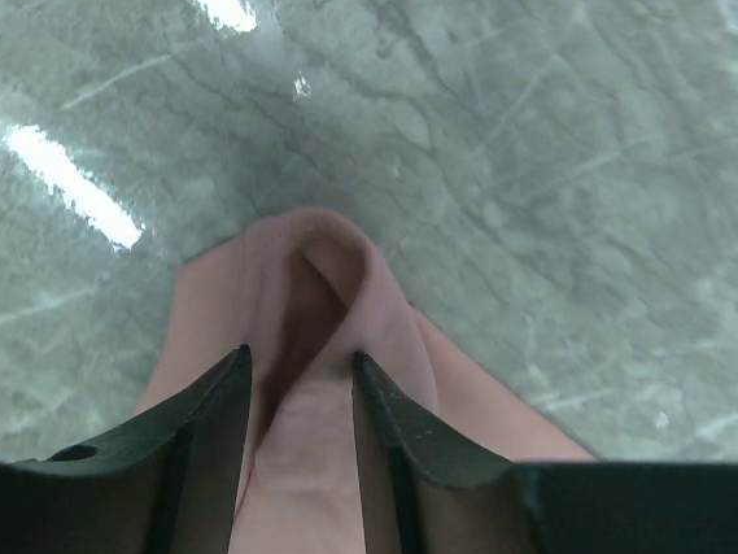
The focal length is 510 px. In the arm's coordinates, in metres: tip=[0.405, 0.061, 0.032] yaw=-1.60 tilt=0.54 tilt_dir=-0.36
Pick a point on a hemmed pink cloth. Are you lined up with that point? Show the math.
Hemmed pink cloth: at (301, 289)
Spot straight below the gripper: (294, 342)
Error right in the image ~ 0.003 m
Error up in the image ~ 0.016 m
Image right, in the arm's axes = (cos(yaw), sin(yaw)) = (cos(-1.60), sin(-1.60)) = (-0.029, -1.000)
Image up, in the arm's axes = (-sin(yaw), cos(yaw)) = (1.000, -0.029)
Move = error right * image right + error up * image up = 0.003 * (-0.029, -1.000) + 0.016 * (1.000, -0.029) = (0.016, -0.003) m
New position = tip + move = (0.405, 0.061) + (0.016, -0.003) = (0.421, 0.058) m
Length of the move = sqrt(0.016**2 + (-0.003)**2) = 0.016 m
Lined up (within 0.02 m)? 0.016 < 0.02, so yes
